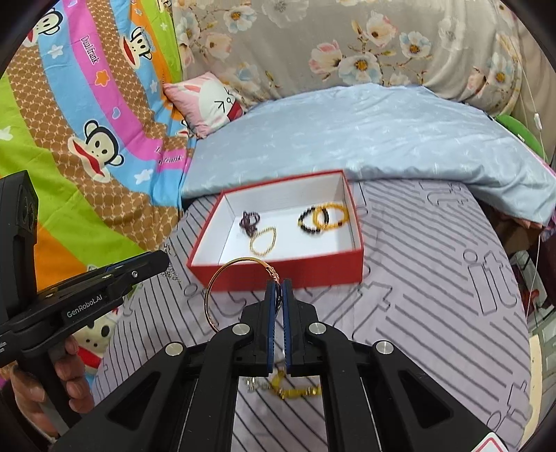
Pixel column 228, row 185 further away than the grey striped mat @ column 434, row 296?
yes
How far from the camera would you say pixel column 323, row 195 is, in mm? Leave out the unit.
384
Distance of pixel column 383, row 65 relative to pixel column 211, row 243, in mm? Leave out the unit.
1135
